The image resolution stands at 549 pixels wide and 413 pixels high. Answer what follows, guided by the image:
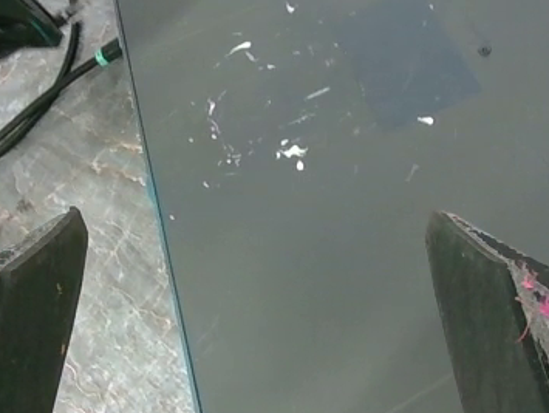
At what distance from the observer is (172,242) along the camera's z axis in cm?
31.1

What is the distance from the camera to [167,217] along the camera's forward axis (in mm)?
317

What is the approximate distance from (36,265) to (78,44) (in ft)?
1.269

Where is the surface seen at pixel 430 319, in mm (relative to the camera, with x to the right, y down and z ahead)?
(63, 45, 251)

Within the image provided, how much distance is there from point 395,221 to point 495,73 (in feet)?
0.285

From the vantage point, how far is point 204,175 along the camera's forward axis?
320 mm

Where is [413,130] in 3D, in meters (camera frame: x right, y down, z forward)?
(0.066, -0.036, 0.287)

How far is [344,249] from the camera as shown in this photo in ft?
0.905

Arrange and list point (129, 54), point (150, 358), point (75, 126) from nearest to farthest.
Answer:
1. point (150, 358)
2. point (129, 54)
3. point (75, 126)

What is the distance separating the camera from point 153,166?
13.15 inches

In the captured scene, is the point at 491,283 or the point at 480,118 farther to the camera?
the point at 480,118

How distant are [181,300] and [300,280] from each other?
6.0 cm

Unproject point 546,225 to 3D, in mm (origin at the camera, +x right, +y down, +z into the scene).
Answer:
(111, 7, 249)

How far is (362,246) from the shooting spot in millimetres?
273

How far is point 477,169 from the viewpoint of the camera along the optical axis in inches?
10.56

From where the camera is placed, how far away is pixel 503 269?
0.353 ft

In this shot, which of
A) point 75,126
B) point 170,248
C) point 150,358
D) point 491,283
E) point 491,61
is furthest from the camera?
point 75,126

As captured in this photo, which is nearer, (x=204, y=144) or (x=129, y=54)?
(x=204, y=144)

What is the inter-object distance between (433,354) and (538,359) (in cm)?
15.6

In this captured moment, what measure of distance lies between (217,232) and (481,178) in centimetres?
12.7

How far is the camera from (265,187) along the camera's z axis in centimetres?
30.3

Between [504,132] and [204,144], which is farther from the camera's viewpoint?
[204,144]
